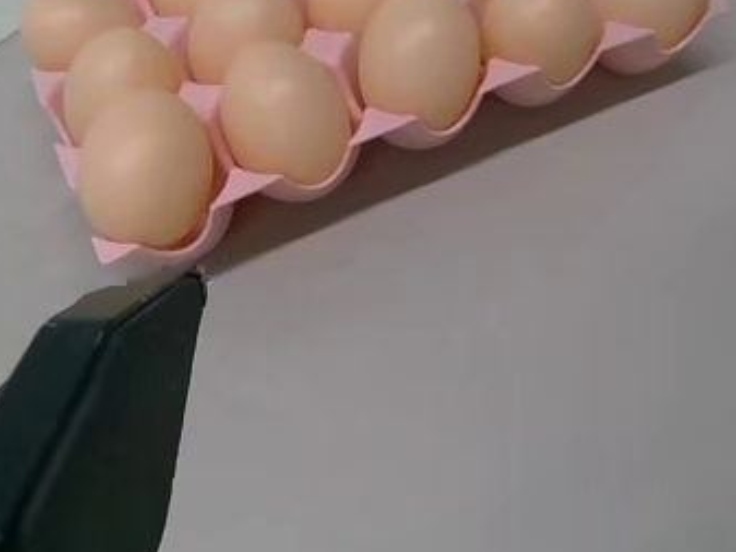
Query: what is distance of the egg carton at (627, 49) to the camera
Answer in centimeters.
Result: 28.8 cm
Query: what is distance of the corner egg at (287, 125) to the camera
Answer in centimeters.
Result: 25.6 cm
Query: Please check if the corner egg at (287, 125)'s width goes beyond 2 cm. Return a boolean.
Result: true
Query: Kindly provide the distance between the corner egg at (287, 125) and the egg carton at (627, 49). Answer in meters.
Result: 0.119 m
